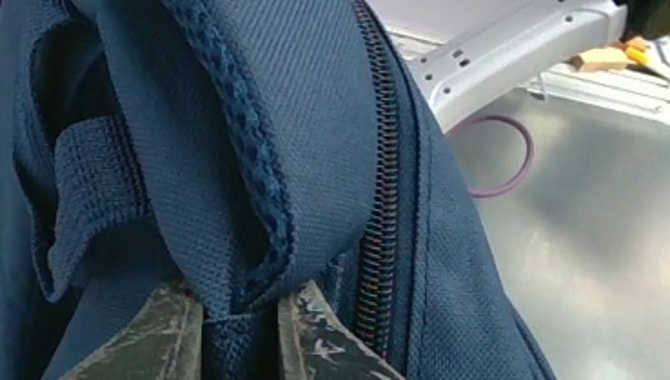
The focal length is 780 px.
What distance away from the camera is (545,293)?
2.498 ft

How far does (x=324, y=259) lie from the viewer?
0.13 metres

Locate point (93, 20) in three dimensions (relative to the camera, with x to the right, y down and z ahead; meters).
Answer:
(-0.049, -0.034, 0.153)

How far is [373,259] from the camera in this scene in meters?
0.15

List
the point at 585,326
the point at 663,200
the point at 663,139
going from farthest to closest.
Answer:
the point at 663,139
the point at 663,200
the point at 585,326

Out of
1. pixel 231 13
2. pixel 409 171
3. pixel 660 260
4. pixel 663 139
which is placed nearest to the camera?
pixel 231 13

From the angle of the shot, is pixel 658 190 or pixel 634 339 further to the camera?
pixel 658 190

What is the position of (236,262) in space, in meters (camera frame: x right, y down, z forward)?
(-0.016, 0.011, 0.123)

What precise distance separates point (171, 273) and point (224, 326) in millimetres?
17

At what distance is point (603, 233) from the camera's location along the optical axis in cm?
84.3

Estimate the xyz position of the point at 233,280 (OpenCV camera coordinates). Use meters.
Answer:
(-0.016, 0.014, 0.121)

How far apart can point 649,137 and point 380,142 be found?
2.977ft

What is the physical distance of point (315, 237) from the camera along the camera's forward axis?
0.12 metres

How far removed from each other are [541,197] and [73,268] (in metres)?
0.75

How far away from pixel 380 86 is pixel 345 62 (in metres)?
0.01

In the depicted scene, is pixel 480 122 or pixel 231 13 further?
pixel 480 122

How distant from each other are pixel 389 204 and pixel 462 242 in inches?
0.82

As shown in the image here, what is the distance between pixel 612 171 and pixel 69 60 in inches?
32.87

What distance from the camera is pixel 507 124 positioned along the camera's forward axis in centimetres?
90.8

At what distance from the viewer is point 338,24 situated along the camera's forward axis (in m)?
0.14

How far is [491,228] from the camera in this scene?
2.609 feet

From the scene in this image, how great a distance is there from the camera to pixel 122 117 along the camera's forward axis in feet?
0.47

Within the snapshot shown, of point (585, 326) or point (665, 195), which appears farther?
point (665, 195)
